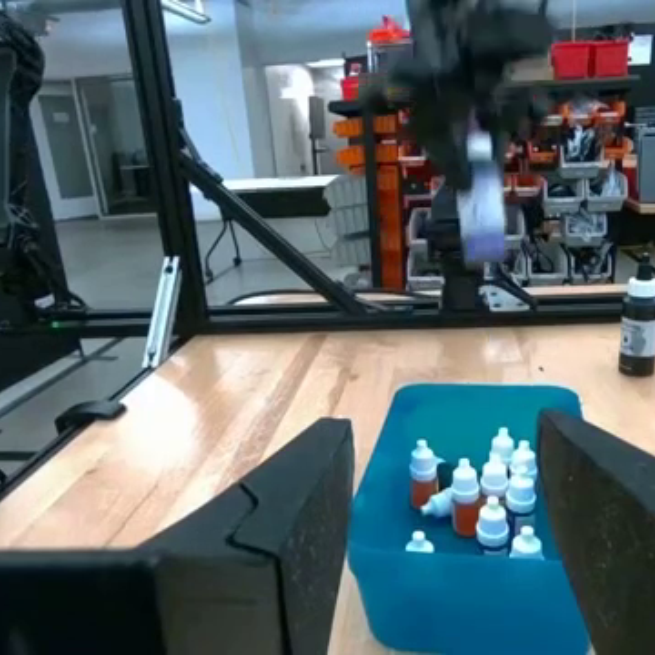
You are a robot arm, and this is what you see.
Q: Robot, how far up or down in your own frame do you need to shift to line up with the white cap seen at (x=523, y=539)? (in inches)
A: down 7.0 inches
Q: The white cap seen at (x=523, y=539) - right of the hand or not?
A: yes
